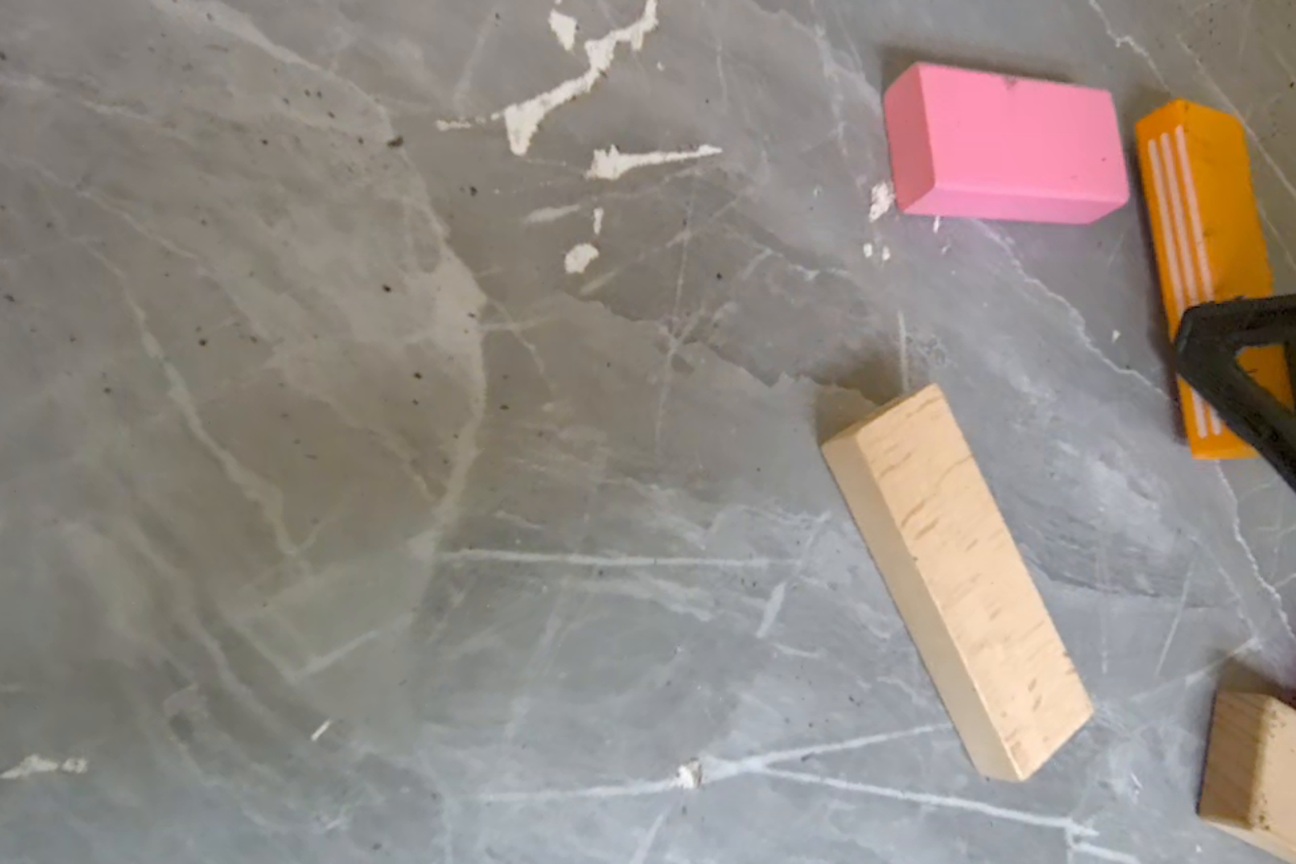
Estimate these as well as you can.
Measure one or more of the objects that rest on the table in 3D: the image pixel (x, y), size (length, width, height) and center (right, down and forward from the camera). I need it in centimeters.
pink block: [963, 143], [6.0, 3.1, 1.5], [8.4, -6.1, 20.8] cm

